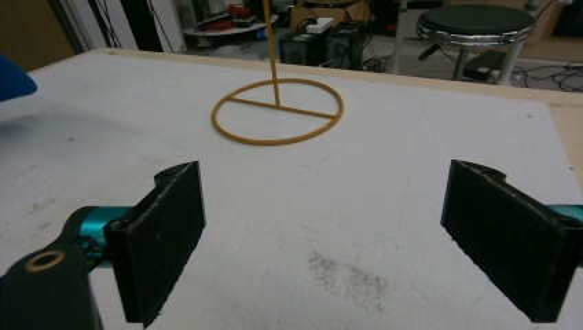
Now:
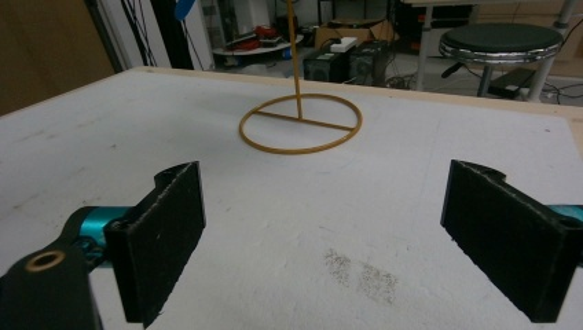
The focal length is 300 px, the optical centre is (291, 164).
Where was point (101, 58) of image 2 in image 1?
[57, 37]
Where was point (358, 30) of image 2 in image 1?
[334, 10]
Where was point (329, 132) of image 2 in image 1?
[308, 121]
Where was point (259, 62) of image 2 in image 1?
[232, 43]
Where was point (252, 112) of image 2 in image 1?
[226, 99]
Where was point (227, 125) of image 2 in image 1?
[199, 114]
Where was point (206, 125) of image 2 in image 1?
[176, 114]
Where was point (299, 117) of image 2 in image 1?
[276, 104]
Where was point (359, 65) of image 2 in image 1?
[336, 47]
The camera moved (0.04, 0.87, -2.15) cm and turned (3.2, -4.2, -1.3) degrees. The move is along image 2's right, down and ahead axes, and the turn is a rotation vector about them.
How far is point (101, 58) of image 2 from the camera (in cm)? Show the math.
In image 1: (57, 37)
Lens distortion: small
Without the rotation = (57, 37) rotated by (-3.2, 4.2, 1.3) degrees = (97, 58)
Parallax in x = 97 - 101 = -4 px, too small to triangulate
Depth by eye ≈ 155.9 cm
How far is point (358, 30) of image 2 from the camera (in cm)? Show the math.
In image 1: (334, 10)
Lens distortion: small
Without the rotation = (334, 10) rotated by (-3.2, 4.2, 1.3) degrees = (359, 30)
Parallax in x = 359 - 358 = 1 px, too small to triangulate
Depth by eye ≈ 238.0 cm
